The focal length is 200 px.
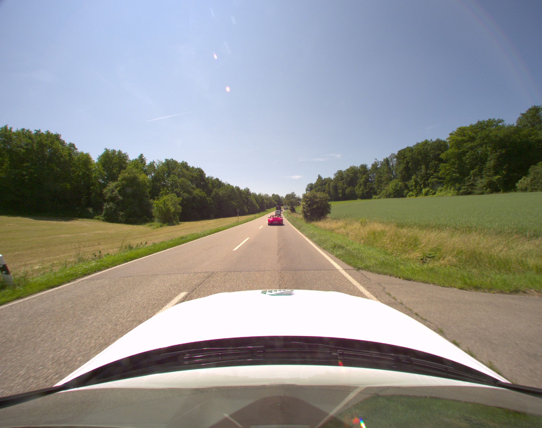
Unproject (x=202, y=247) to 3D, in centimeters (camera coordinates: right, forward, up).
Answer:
(-358, 1003, -167)

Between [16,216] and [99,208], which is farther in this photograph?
[99,208]

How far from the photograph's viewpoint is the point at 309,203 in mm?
34512

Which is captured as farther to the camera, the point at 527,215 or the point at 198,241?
the point at 527,215

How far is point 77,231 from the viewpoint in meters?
29.0

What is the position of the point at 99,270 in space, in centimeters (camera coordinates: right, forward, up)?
(-549, 636, -178)

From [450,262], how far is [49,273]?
12344 mm

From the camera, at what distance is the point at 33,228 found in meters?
28.2

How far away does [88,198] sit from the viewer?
61000mm

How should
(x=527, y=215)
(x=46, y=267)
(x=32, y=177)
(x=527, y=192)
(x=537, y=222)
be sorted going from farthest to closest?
(x=527, y=192)
(x=32, y=177)
(x=527, y=215)
(x=537, y=222)
(x=46, y=267)

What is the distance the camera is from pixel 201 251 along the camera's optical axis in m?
8.74

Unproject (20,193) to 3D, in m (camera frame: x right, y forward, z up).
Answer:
(-55.17, 43.99, 4.07)

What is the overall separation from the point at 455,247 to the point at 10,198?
71312 millimetres

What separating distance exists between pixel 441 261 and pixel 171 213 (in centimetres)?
4938

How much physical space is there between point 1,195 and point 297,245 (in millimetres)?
73860

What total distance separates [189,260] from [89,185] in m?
68.9

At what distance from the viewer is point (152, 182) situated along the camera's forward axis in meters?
73.3

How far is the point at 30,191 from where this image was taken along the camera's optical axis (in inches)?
1795

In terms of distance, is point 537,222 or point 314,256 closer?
point 314,256

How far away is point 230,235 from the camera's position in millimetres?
14944

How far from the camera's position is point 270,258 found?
22.2 ft

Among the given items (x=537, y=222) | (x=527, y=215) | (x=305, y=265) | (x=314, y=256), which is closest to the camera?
(x=305, y=265)

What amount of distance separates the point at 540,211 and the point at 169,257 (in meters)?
31.8
